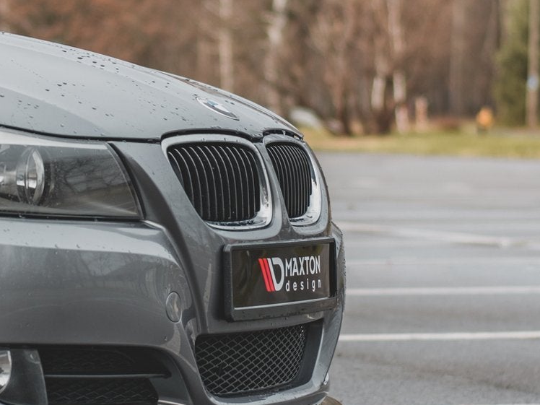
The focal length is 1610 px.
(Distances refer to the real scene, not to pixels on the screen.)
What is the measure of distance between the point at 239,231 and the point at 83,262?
1.58 ft

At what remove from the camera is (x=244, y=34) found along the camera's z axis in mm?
40603

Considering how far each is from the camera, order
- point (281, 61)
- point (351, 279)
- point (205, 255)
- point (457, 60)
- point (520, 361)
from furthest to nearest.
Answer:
point (457, 60), point (281, 61), point (351, 279), point (520, 361), point (205, 255)

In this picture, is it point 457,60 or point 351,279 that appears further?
point 457,60

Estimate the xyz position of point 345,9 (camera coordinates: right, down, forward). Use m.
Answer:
(1.88, -4.84, 40.75)

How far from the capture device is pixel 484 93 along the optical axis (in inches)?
3042

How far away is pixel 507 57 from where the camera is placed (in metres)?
60.4

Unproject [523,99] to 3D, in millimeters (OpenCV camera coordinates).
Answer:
(9234, -3756, 60148)

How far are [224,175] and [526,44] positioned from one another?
5642cm

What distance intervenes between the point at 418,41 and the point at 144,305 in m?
43.3

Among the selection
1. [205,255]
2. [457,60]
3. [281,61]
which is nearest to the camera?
[205,255]

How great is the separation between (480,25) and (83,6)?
22.6 metres

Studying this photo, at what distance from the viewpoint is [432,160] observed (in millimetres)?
30562

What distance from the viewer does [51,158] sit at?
11.3 feet

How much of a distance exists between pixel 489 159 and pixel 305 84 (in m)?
10.7

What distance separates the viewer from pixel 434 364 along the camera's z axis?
6747mm

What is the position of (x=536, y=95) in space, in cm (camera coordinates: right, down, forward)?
(831, -336, 5169)

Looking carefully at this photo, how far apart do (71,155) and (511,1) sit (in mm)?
59290

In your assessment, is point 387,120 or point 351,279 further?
point 387,120

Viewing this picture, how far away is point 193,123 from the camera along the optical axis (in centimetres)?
382

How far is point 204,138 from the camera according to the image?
3804mm

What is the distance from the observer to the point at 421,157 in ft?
106

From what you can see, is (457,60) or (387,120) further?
(457,60)
